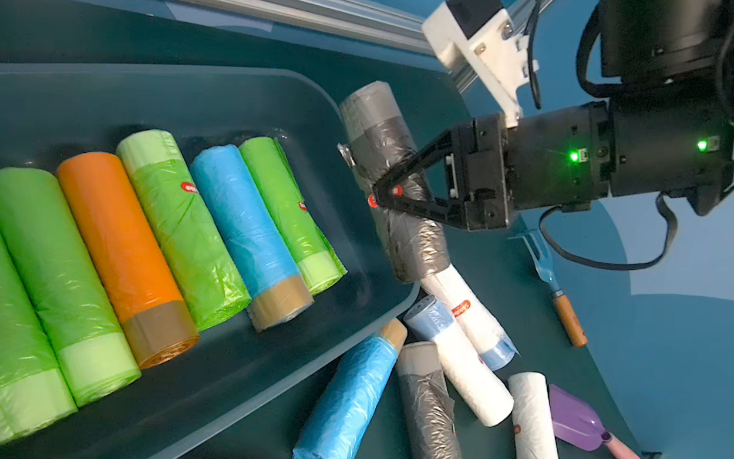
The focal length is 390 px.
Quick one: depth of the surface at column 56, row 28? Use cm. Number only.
34.3

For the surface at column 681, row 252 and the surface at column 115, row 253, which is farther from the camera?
surface at column 681, row 252

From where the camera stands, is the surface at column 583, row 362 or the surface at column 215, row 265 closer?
surface at column 215, row 265

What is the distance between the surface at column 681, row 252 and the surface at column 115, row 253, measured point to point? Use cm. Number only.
70.5

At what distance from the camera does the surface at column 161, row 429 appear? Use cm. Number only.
25.0

